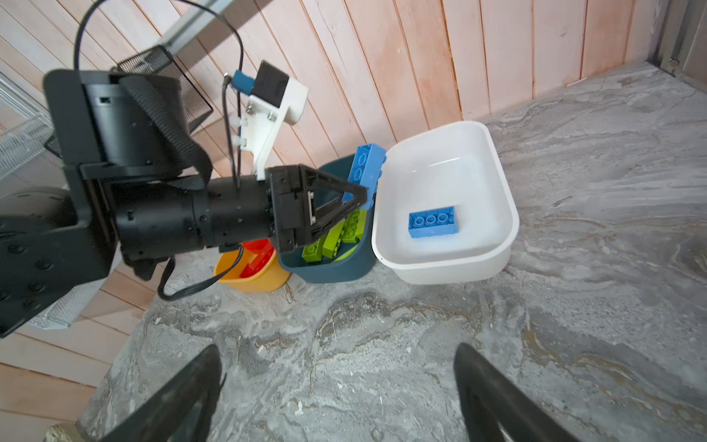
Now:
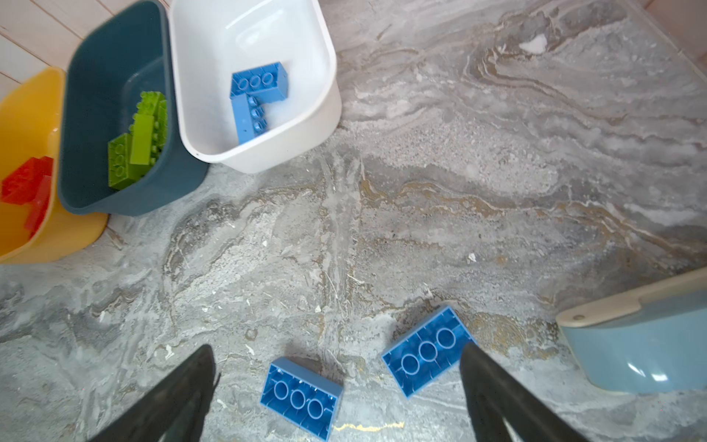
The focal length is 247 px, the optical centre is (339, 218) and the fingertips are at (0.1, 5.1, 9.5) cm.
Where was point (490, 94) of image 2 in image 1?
out of view
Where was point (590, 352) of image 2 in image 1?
out of view
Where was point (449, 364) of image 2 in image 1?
out of view
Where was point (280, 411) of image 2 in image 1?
out of view
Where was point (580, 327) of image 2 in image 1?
out of view
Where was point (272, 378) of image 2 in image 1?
out of view
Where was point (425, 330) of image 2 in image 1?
out of view
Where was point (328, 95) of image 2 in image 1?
[509, 246]
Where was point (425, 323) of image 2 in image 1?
out of view
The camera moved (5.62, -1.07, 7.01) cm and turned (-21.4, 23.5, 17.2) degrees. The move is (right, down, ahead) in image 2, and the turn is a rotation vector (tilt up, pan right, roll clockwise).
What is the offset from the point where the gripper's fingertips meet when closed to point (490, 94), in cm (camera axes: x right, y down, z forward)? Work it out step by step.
Same point in image 1: out of view, so can't triangulate
Estimated depth ≈ 23.6 cm
Right of the camera ≈ 14.5 cm
Down from the camera ≈ -11.0 cm
From the fingertips = (right, down, depth) - fingertips = (14.5, -11.0, 23.6) - (0.1, 5.1, 9.5) = (14.4, -16.1, 14.1) cm
Between the fingers? no
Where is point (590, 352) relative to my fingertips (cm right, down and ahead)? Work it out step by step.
Same point in image 1: out of view, so can't triangulate
Estimated depth ≈ 15.3 cm
Right of the camera ≈ 15.6 cm
Down from the camera ≈ 7.8 cm
From the fingertips = (right, down, depth) - fingertips = (15.6, 7.8, 15.3) - (0.1, 5.1, 9.5) = (15.5, 2.7, 5.8) cm
Between the fingers? no
